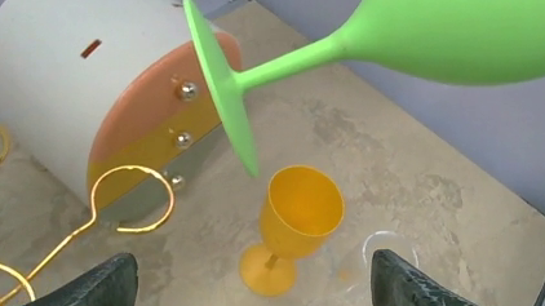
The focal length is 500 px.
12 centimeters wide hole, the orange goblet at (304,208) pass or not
Yes.

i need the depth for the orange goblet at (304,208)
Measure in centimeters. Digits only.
57.7

